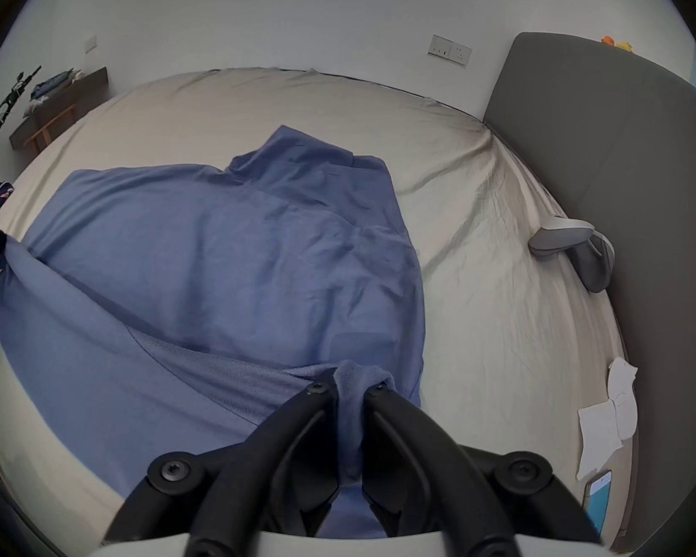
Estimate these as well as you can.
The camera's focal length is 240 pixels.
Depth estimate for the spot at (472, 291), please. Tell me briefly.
In this image, the depth of the spot at (472, 291) is roughly 8.9 in.
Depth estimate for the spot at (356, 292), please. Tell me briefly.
In this image, the depth of the spot at (356, 292) is roughly 7.5 in.
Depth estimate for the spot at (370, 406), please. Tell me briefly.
In this image, the depth of the spot at (370, 406) is roughly 3.1 in.
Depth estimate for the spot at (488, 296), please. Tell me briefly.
In this image, the depth of the spot at (488, 296) is roughly 8.9 in.
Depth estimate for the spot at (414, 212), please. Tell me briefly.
In this image, the depth of the spot at (414, 212) is roughly 11.2 in.
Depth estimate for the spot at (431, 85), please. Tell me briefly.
In this image, the depth of the spot at (431, 85) is roughly 30.2 in.
